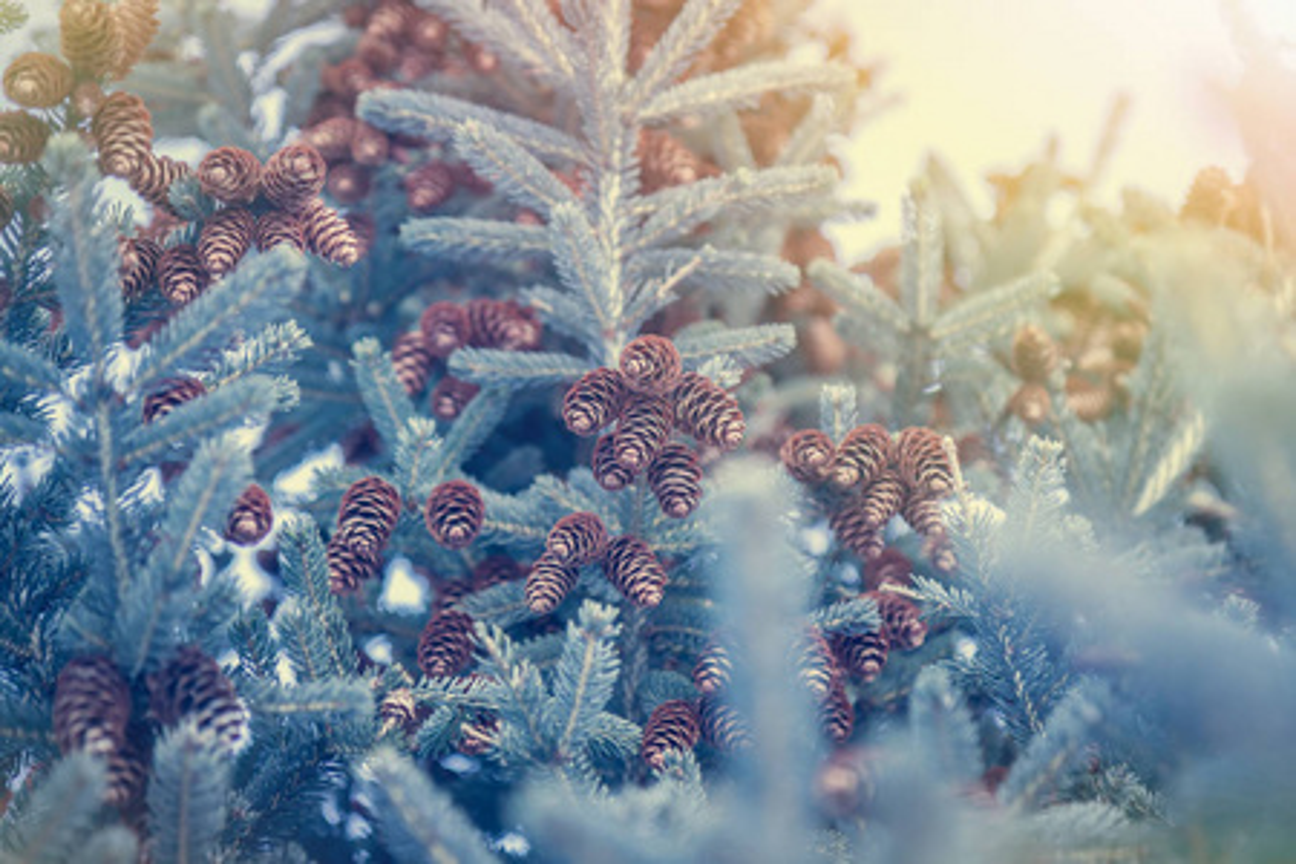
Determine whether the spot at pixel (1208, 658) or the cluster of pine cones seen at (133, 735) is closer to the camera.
The spot at pixel (1208, 658).
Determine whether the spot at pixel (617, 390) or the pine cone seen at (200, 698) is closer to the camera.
The pine cone seen at (200, 698).
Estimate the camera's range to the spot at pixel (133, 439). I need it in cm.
49.1 cm.
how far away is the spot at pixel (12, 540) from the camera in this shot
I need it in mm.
514 mm.
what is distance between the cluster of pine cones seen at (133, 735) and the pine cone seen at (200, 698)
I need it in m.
0.031 m.
